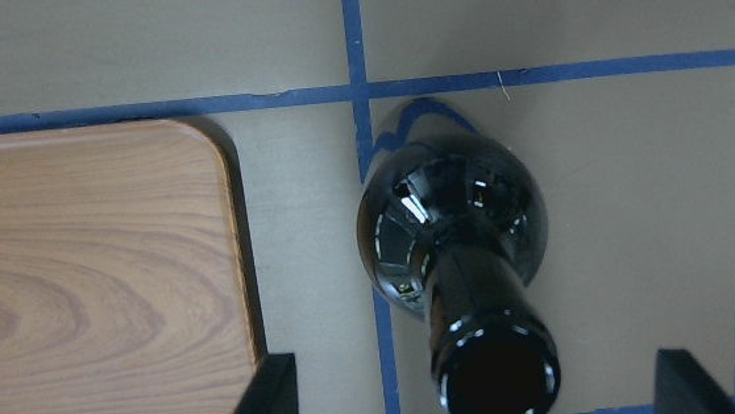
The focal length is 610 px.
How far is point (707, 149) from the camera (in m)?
0.39
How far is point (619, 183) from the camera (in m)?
0.39
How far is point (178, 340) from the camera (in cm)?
39.1
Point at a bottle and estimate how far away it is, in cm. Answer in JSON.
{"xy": [452, 219], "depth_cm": 20.1}
